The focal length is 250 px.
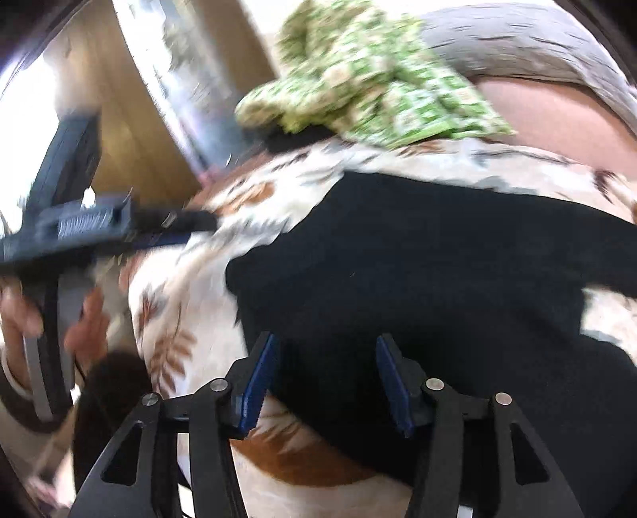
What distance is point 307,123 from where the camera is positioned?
0.541 m

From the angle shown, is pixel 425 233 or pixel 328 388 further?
pixel 425 233

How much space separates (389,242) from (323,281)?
62 mm

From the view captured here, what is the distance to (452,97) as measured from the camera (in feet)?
1.045

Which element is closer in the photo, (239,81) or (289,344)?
(289,344)

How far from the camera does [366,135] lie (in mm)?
450

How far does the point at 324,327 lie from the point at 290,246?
104 millimetres

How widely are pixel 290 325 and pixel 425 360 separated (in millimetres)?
90

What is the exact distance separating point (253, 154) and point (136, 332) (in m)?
1.016

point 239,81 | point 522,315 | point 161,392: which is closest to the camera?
point 522,315

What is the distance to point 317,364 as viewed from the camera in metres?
0.138

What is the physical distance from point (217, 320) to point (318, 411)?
13.5 centimetres

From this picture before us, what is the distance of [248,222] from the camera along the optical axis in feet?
1.108

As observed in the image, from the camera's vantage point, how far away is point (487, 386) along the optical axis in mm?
93

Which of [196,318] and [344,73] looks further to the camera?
[344,73]

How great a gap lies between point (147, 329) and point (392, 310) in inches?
11.46

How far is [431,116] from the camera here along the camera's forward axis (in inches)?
13.48

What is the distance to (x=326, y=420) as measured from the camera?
11.9 cm

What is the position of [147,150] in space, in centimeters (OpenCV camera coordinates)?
(-69.2, -48.4, 67.7)

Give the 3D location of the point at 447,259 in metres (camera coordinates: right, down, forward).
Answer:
(0.089, -0.012, 0.163)

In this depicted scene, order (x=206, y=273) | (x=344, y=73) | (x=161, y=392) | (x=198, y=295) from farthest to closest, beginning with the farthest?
1. (x=344, y=73)
2. (x=206, y=273)
3. (x=198, y=295)
4. (x=161, y=392)

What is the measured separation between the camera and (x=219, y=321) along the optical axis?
21.0 cm

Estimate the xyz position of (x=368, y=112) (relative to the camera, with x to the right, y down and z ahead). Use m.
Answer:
(0.091, -0.339, 0.427)
